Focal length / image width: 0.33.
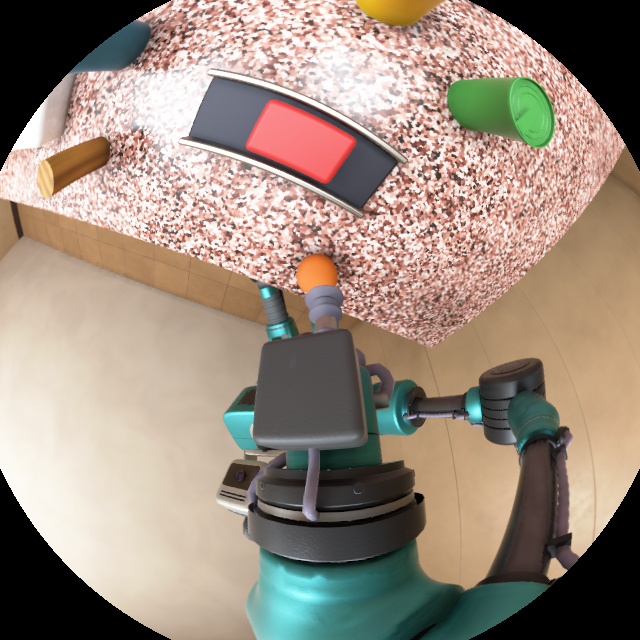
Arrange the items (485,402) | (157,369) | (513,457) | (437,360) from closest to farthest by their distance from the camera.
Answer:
(485,402)
(513,457)
(437,360)
(157,369)

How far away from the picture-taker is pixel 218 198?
18.6 cm

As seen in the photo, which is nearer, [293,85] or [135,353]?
[293,85]

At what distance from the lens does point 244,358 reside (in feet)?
4.76

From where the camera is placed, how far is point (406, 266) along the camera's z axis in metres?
0.27

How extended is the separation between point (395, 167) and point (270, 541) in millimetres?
271

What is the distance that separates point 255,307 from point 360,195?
1.46 meters

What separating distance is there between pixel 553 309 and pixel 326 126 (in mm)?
991

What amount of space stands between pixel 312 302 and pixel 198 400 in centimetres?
133.0

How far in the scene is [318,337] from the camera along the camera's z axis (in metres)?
0.07

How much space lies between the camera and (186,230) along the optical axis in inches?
8.26

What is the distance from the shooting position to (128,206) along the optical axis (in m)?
0.16

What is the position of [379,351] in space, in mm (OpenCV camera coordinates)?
(404, 214, 1393)

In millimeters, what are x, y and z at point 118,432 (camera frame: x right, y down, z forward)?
(-1138, 635, 687)

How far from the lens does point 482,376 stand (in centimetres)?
20.2

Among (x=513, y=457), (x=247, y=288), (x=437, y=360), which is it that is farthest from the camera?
(x=247, y=288)

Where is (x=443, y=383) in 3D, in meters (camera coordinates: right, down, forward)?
(0.605, 0.311, 0.888)

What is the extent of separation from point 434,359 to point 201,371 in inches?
55.16

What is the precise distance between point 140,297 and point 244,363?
98.4 centimetres

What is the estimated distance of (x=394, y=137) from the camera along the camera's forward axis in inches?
5.60

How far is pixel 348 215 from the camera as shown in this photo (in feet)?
0.70

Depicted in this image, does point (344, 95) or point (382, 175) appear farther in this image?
point (382, 175)

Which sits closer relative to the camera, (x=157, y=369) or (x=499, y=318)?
(x=499, y=318)
